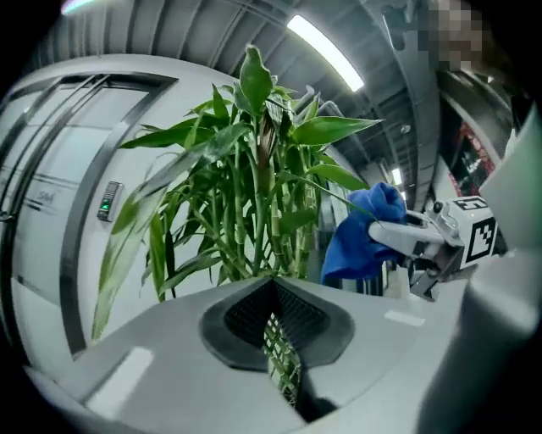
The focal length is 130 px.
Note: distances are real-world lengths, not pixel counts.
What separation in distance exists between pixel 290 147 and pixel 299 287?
0.335 m

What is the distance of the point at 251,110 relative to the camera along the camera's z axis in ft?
0.794

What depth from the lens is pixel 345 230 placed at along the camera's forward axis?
17.8 centimetres

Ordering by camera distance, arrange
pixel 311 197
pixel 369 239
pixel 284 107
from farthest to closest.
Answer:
pixel 311 197 → pixel 284 107 → pixel 369 239

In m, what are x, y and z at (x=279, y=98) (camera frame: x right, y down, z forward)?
(0.019, -0.241, 0.209)

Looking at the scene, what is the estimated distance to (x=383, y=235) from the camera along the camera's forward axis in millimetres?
125

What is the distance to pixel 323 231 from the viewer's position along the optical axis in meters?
1.319

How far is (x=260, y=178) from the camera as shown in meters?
0.235

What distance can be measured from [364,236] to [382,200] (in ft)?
0.172

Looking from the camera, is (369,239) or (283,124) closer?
(369,239)

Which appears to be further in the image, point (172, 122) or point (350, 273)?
point (172, 122)

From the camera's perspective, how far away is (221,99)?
24.5cm

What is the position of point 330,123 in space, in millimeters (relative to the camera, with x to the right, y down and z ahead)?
(113, -171, 195)

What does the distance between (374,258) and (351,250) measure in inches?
1.43

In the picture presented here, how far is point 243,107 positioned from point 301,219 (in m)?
0.298

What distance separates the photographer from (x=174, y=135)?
0.579 ft

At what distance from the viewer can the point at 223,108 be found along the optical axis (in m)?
0.273
